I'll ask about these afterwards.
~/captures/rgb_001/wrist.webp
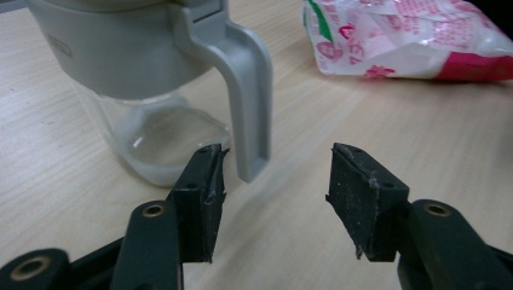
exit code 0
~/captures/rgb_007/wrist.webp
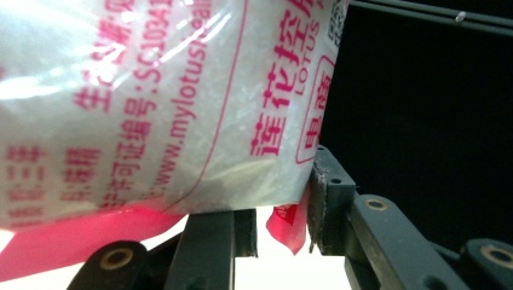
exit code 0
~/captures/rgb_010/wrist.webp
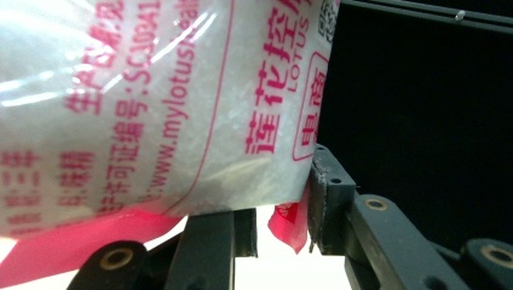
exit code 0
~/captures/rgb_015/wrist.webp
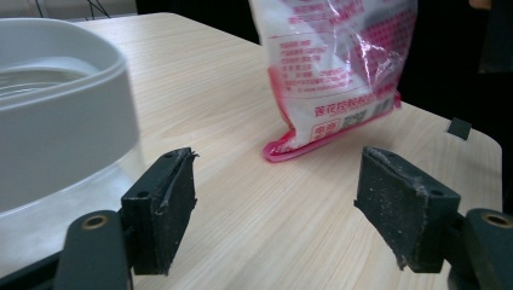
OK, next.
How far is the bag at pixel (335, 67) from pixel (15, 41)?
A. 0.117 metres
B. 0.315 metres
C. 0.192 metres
C.

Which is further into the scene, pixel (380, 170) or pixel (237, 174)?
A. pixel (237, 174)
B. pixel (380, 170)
A.

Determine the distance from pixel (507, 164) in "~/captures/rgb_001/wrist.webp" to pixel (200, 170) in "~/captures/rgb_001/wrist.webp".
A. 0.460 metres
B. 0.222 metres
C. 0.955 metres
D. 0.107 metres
B.

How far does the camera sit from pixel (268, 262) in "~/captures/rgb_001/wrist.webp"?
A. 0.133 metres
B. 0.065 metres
A.

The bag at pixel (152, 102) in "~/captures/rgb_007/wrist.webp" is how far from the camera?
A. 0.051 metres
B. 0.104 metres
A.

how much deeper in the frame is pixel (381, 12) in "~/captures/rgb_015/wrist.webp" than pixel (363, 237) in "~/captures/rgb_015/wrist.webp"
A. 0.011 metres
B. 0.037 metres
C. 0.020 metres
B.

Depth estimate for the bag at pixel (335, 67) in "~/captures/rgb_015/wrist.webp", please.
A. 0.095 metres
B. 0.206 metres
B.

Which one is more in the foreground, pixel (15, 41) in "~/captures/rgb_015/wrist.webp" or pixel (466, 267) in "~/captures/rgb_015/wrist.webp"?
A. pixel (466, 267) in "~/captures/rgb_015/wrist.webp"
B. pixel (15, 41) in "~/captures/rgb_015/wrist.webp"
A.

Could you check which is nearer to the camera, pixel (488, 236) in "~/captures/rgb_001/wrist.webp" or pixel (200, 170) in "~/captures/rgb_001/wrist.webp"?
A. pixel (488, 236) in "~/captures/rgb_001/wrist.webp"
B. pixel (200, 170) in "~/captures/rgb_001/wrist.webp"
B.

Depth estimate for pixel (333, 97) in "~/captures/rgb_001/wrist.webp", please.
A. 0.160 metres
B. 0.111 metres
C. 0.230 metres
C.

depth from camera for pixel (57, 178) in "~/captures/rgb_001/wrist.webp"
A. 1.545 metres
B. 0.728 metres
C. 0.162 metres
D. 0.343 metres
C.

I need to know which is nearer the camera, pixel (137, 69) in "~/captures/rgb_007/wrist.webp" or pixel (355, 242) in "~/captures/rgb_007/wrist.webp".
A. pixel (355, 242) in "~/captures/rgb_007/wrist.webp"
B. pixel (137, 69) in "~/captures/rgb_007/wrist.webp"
B.

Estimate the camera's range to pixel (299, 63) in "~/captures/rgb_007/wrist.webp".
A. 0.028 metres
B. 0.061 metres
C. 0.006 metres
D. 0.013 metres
B.

